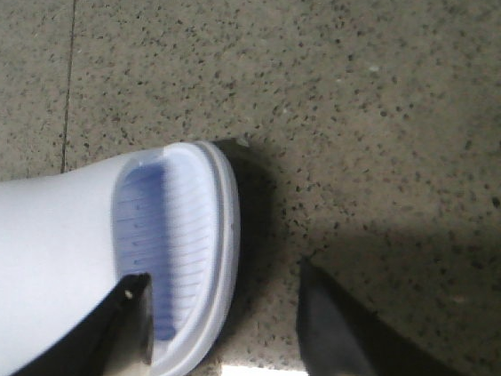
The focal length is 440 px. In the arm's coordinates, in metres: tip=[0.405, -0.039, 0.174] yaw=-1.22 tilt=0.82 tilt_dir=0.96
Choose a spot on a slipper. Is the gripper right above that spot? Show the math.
Slipper: pixel (45, 244)
Spot straight below the gripper: (314, 304)
Gap right in the picture: about -0.093 m
Gap up in the picture: about 0.027 m
Picture right, in the arm's axes = (cos(yaw), sin(yaw)) = (cos(-1.22), sin(-1.22)) = (0.344, -0.939)
Picture up, in the arm's axes = (-sin(yaw), cos(yaw)) = (0.939, 0.344)
Move = gap right * picture right + gap up * picture up = -0.093 * (0.344, -0.939) + 0.027 * (0.939, 0.344) = (-0.007, 0.097) m
Goal = tip + move = (0.405, -0.039) + (-0.007, 0.097) = (0.398, 0.058) m
Distance to move = sqrt((-0.007)^2 + 0.097^2) = 0.097 m
Lined up (within 0.02 m)? 0.097 >= 0.02, so no
